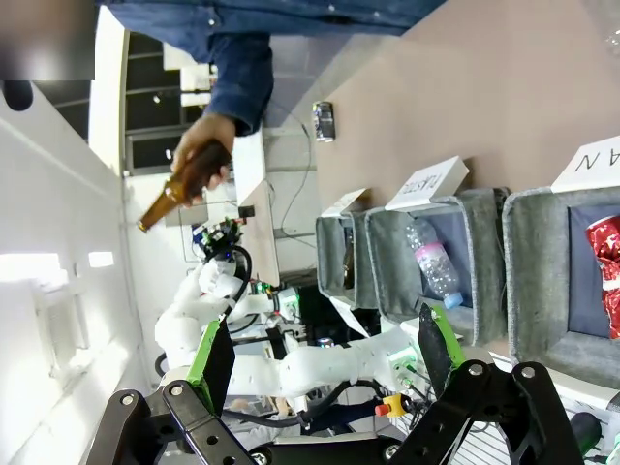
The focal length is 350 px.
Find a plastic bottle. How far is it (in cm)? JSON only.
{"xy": [433, 261], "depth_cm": 56.6}
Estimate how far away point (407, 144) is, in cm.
65.3
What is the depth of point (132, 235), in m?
4.344
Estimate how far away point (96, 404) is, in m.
2.483
